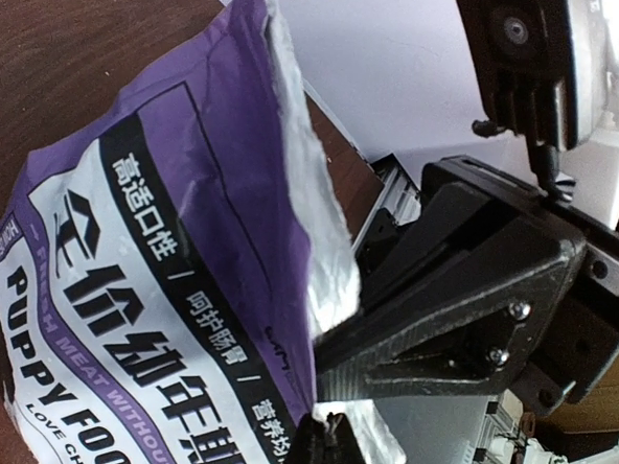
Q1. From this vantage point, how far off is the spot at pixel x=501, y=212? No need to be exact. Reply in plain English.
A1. The depth of the spot at pixel x=501, y=212 is 10 centimeters.

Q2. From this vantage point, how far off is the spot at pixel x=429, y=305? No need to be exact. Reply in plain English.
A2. The depth of the spot at pixel x=429, y=305 is 8 centimeters.

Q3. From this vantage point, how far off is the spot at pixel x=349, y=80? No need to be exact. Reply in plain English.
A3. The depth of the spot at pixel x=349, y=80 is 55 centimeters.

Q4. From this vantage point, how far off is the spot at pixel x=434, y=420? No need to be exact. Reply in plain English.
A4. The depth of the spot at pixel x=434, y=420 is 52 centimeters.

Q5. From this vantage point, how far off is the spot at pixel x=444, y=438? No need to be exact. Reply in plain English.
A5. The depth of the spot at pixel x=444, y=438 is 52 centimeters.

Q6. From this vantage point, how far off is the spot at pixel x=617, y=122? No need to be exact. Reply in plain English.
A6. The depth of the spot at pixel x=617, y=122 is 7 centimeters.

